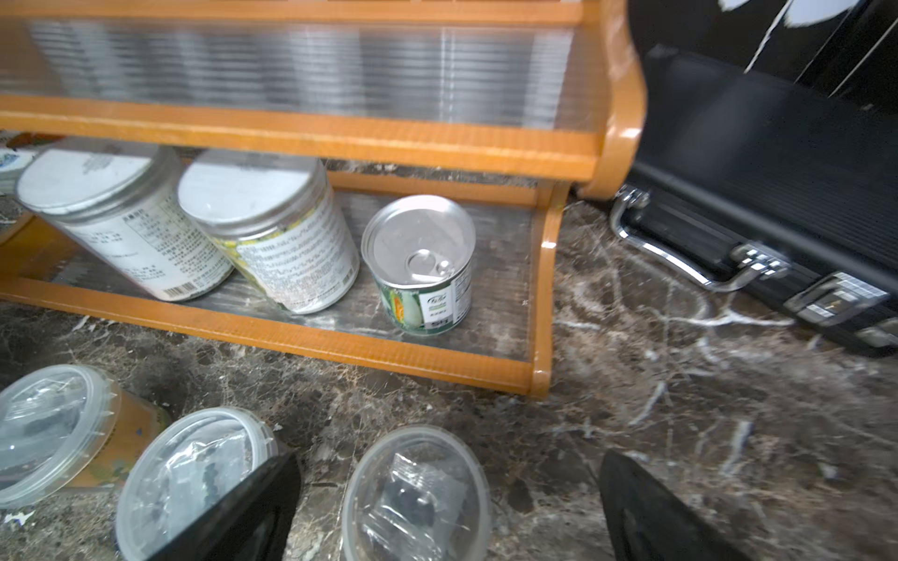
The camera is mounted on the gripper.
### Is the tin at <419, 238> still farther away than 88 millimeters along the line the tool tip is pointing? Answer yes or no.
yes

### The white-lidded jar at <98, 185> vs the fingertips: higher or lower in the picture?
higher

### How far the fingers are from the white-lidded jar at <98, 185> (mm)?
255 millimeters

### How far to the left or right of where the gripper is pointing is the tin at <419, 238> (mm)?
19 millimeters left

